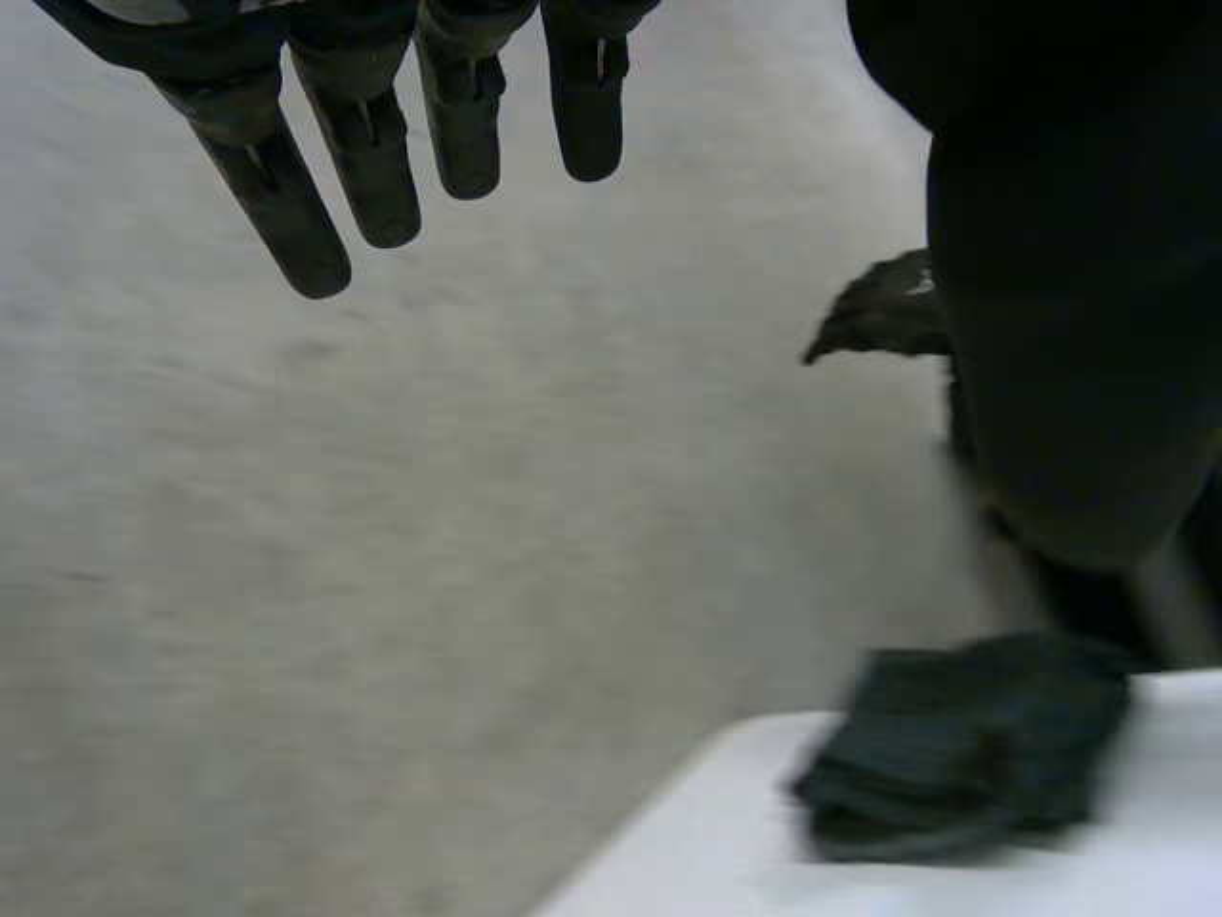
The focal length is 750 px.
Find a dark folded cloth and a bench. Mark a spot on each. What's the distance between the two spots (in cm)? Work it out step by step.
Dark folded cloth: at (965, 749), depth ≈ 52.3 cm
Bench: at (705, 853), depth ≈ 66.6 cm
Gap in the image plane ≈ 22.0 cm
Depth gap = 66.6 - 52.3 = 14.3 cm
Distance = √(gap in the image plane² + depth gap²) = √(22.0² + 14.3²) = 26.2 cm
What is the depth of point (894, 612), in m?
1.27
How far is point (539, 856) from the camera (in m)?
0.70
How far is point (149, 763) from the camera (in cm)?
52.6
